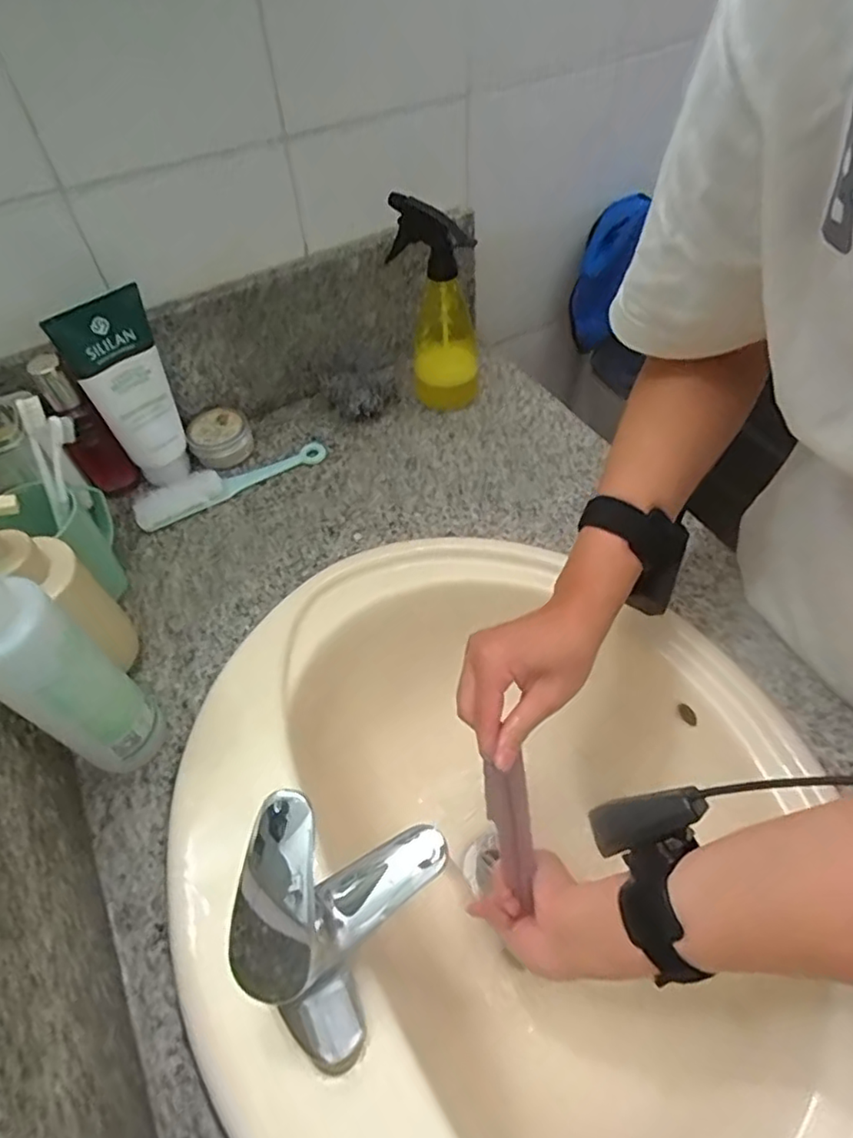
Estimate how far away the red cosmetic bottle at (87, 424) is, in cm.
59.9
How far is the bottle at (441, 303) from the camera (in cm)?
65.9
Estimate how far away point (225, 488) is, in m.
0.639
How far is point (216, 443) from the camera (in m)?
0.657
